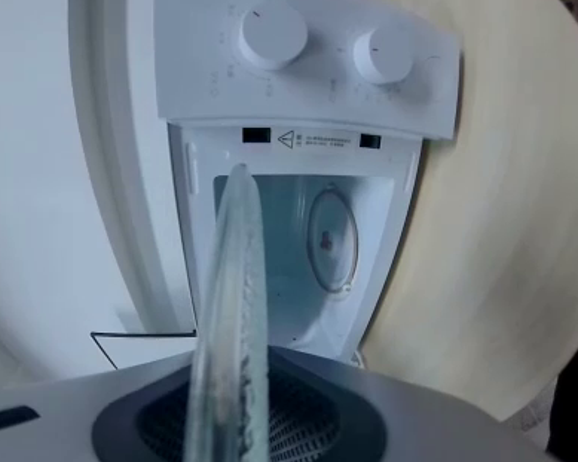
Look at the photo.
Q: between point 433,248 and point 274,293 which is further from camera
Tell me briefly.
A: Between point 274,293 and point 433,248, the one that lies farther from the camera is point 274,293.
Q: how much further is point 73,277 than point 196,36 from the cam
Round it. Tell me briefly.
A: Compared with point 196,36, point 73,277 is farther from the lens by 67 centimetres.
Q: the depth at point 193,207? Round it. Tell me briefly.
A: Point 193,207 is at a depth of 18 centimetres.
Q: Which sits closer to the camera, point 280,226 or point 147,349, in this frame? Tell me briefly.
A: Measured from the camera, the closer of point 280,226 and point 147,349 is point 280,226.
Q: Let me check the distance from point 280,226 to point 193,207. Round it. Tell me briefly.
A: The direct distance between point 280,226 and point 193,207 works out to 33 centimetres.
